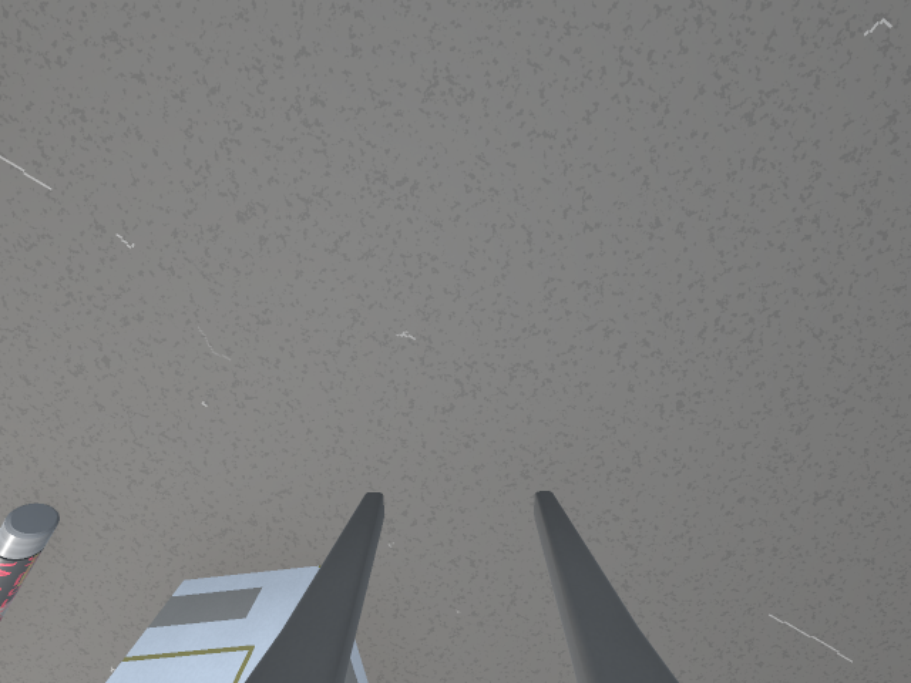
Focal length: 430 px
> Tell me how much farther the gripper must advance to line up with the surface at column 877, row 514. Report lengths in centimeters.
0.7
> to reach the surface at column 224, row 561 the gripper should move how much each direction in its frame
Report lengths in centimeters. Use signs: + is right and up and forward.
[-7.9, -3.2, 1.2]
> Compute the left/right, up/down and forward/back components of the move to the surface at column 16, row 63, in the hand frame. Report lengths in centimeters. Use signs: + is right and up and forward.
[-10.4, 11.3, 1.2]
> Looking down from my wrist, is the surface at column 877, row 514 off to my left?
No.
